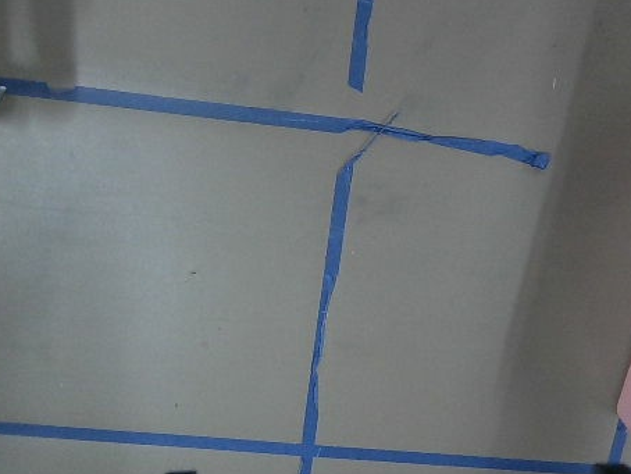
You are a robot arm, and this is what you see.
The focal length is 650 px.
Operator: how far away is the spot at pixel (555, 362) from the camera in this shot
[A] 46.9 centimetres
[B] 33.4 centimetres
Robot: [A]
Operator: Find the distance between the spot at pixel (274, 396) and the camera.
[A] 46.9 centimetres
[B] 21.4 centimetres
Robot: [A]
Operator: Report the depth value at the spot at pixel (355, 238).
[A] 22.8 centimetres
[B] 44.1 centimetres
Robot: [B]
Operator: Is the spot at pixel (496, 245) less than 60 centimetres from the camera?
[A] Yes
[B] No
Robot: [A]
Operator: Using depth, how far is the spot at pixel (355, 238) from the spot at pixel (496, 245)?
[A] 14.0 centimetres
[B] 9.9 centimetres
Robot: [B]
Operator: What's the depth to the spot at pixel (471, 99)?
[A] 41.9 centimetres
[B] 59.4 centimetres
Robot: [A]
